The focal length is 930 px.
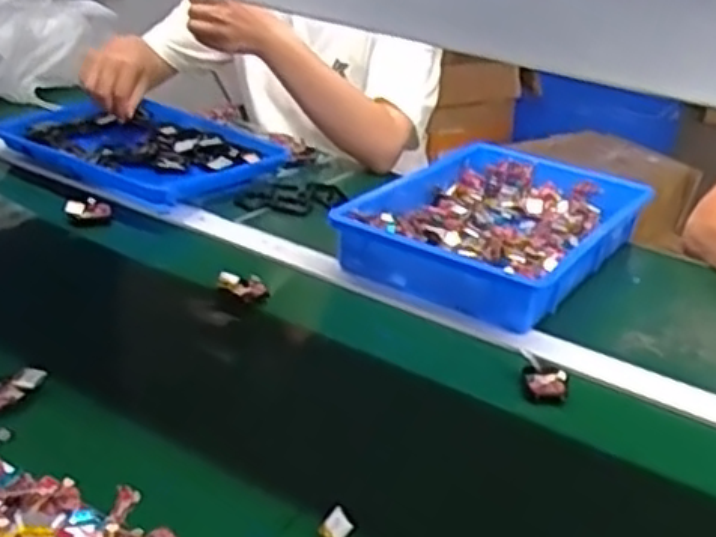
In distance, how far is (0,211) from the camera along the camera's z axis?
134.3 centimetres

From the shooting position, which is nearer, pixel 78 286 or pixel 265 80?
pixel 265 80

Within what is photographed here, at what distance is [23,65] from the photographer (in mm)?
1274

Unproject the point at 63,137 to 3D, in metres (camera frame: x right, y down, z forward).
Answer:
(-0.367, -0.163, 1.157)

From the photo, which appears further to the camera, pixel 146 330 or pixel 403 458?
pixel 146 330

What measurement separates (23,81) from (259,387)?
0.566 metres

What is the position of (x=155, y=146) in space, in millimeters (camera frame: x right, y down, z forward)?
(-242, -146, 1107)

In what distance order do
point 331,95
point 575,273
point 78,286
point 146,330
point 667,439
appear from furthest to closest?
point 146,330 → point 78,286 → point 331,95 → point 575,273 → point 667,439

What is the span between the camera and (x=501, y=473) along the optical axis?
1.237 m

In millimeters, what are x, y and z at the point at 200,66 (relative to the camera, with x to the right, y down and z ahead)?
(-252, -323, 1483)

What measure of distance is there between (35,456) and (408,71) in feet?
2.411

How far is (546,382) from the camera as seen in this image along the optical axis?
79.1cm

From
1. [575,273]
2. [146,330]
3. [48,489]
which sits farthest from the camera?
[146,330]

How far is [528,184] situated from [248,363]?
1.805 feet

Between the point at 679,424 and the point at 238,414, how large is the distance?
0.792 m

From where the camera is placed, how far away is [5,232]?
4.561 ft

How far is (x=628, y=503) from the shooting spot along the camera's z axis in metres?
1.204

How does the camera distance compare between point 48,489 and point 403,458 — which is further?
point 403,458

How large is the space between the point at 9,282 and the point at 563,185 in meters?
0.888

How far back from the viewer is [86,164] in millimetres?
1095

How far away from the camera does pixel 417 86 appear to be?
1.255m

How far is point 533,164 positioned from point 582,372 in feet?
1.338

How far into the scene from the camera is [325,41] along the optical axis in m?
1.293
